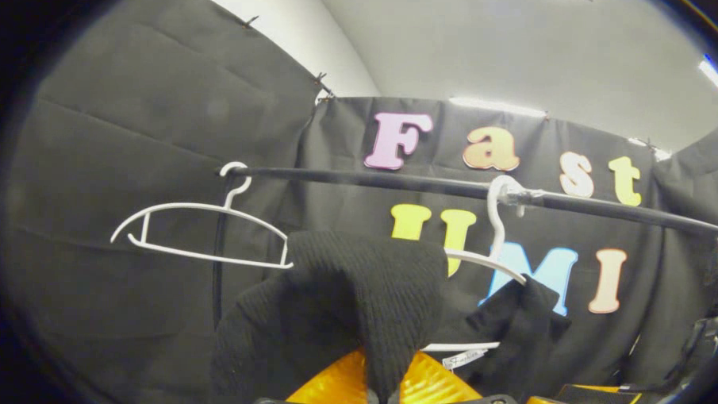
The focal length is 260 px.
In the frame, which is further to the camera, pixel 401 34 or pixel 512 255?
pixel 401 34

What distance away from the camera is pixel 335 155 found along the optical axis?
1.200 metres

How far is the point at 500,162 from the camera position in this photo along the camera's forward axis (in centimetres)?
92.2

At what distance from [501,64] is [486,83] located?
0.336 m

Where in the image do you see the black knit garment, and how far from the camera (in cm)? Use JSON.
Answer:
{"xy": [366, 291], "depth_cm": 11.4}

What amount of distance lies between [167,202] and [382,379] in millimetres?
917

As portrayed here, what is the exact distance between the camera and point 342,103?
1.304 metres

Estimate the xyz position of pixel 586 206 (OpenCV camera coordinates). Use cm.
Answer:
(24.0, 0.1, 18.8)

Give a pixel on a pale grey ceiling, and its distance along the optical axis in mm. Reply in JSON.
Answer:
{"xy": [508, 45], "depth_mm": 1458}

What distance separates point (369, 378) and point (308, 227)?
1.028 metres

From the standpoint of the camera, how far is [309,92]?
129.0 centimetres

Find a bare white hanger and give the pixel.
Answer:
[191,224]

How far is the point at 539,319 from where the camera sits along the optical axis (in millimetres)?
172

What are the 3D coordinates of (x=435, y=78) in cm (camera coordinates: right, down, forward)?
(75.0, -145.8, 224.9)

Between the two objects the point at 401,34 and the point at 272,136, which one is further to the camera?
the point at 401,34

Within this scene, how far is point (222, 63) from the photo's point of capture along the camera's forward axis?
2.616ft

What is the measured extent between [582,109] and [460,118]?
2.056 meters

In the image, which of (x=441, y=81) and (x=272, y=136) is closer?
(x=272, y=136)

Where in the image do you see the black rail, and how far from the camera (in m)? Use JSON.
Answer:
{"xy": [389, 182], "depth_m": 0.308}

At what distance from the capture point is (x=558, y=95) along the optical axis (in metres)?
1.716

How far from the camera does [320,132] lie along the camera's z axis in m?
1.269
